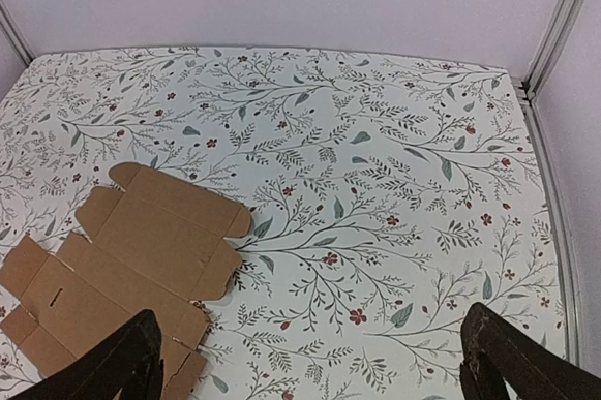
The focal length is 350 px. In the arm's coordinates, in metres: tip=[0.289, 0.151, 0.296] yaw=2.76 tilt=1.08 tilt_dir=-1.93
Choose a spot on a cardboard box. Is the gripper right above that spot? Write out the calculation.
Cardboard box: at (156, 254)
Spot straight below the gripper: (325, 366)
Error right in the image ≈ -0.206 m
Error up in the image ≈ 0.129 m
Image right, in the arm's axes = (cos(yaw), sin(yaw)) = (cos(2.76), sin(2.76)) = (-0.928, 0.372)
Image up, in the arm's axes = (-sin(yaw), cos(yaw)) = (-0.372, -0.928)
Move = error right × image right + error up × image up = -0.206 × (-0.928, 0.372) + 0.129 × (-0.372, -0.928) = (0.143, -0.196) m
Target = tip + move = (0.289, 0.151) + (0.143, -0.196) = (0.432, -0.045) m
Distance to move = √(0.143² + (-0.196)²) = 0.243 m
Lined up (within 0.02 m)? 0.243 ≥ 0.02, so no
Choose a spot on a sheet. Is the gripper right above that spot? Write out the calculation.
Sheet: at (384, 172)
Spot straight below the gripper: (325, 366)
Error right in the image ≈ 0.089 m
Error up in the image ≈ 0.241 m
Image right, in the arm's axes = (cos(yaw), sin(yaw)) = (cos(2.76), sin(2.76)) = (-0.928, 0.372)
Image up, in the arm's axes = (-sin(yaw), cos(yaw)) = (-0.372, -0.928)
Move = error right × image right + error up × image up = 0.089 × (-0.928, 0.372) + 0.241 × (-0.372, -0.928) = (-0.172, -0.191) m
Target = tip + move = (0.289, 0.151) + (-0.172, -0.191) = (0.117, -0.040) m
Distance to move = √((-0.172)² + (-0.191)²) = 0.257 m
Lined up (within 0.02 m)? 0.257 ≥ 0.02, so no
